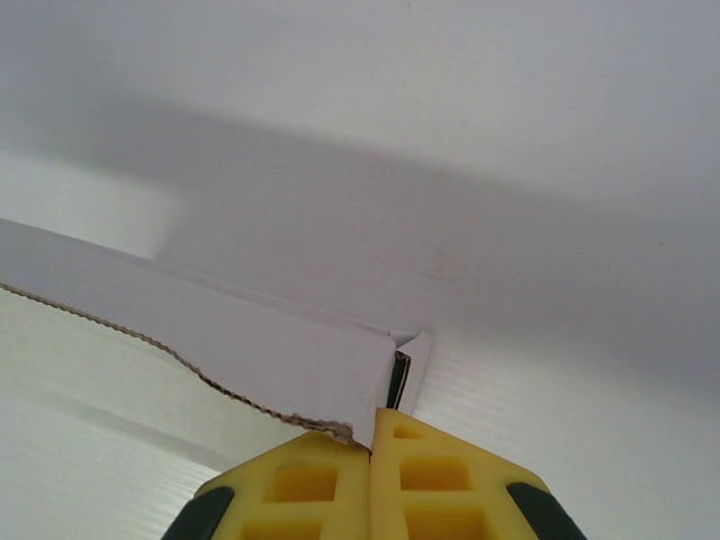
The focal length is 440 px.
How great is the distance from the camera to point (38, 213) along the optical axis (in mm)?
250

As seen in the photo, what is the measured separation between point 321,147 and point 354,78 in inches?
1.66

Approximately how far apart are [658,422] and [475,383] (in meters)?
0.073

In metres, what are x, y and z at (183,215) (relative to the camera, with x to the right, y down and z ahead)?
(-0.095, -0.029, 0.233)

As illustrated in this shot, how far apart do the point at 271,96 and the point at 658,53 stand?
19.2 cm

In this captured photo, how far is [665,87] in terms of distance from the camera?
0.201m

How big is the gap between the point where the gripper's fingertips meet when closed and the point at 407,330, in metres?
0.109

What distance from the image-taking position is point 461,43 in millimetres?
224

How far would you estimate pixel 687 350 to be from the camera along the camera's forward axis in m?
0.179

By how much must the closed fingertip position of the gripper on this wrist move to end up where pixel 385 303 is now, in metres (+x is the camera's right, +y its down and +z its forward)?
(0.010, -0.020, 0.111)

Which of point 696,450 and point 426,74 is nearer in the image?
point 696,450

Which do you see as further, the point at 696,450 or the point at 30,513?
the point at 30,513

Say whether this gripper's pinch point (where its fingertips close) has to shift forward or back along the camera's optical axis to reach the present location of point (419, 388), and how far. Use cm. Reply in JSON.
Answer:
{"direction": "forward", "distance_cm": 10.1}

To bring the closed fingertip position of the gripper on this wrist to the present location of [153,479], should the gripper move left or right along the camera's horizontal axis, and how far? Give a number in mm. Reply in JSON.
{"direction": "left", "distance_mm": 101}

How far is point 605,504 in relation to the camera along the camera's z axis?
0.173m

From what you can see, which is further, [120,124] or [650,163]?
[120,124]

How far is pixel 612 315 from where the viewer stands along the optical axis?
0.612 feet

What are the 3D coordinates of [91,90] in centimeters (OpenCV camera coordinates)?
(-16.3, -10.7, 26.1)

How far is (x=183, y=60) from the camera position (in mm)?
253

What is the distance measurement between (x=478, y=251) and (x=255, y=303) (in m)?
0.110

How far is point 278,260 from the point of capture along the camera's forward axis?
0.218 metres

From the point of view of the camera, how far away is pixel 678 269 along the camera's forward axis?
18.5 centimetres

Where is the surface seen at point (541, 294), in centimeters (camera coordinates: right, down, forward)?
(7.9, 1.1, 19.3)

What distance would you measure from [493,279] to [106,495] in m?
0.212

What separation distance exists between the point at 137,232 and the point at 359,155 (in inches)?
4.97
